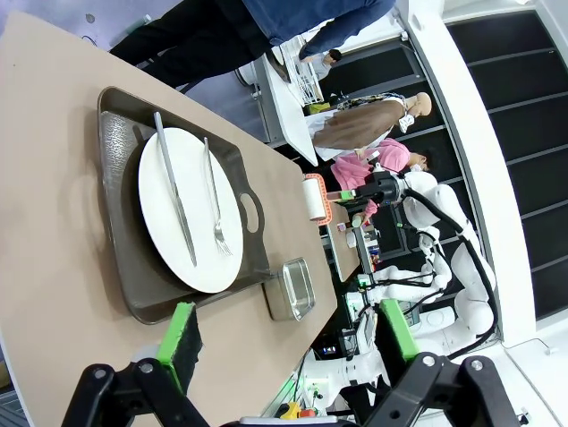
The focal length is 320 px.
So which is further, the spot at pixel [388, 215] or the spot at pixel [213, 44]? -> the spot at pixel [388, 215]
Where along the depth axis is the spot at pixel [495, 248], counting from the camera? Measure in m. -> 3.89 metres
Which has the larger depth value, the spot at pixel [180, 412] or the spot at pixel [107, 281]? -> the spot at pixel [107, 281]
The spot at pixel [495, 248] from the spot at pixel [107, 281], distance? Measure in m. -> 4.79 metres
